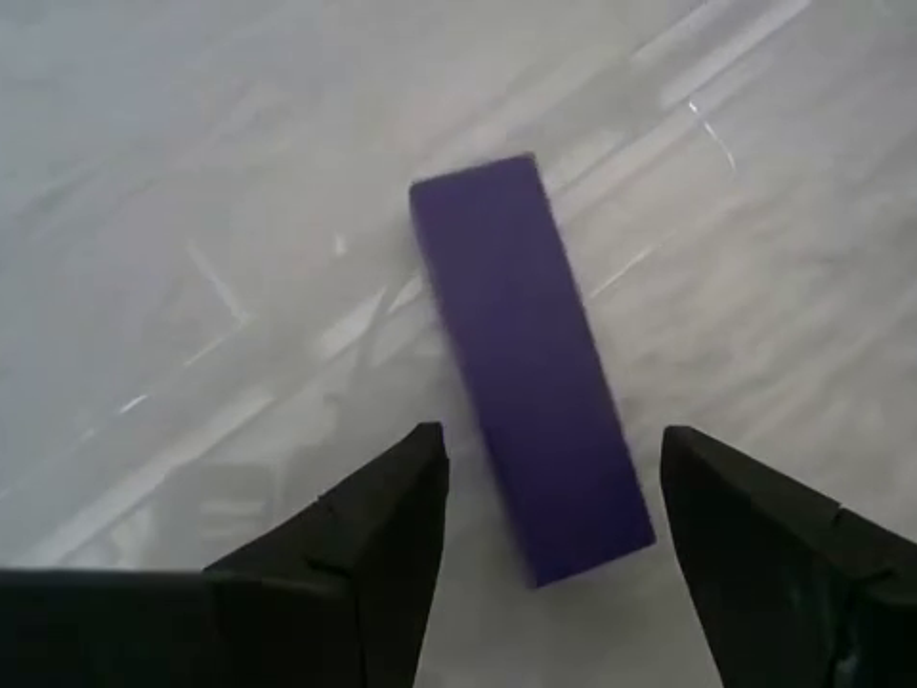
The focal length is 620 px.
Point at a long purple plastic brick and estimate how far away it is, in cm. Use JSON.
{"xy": [530, 373], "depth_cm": 11.4}
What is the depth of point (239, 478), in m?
0.121
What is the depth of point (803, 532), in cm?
6.7
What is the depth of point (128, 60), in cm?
12.7
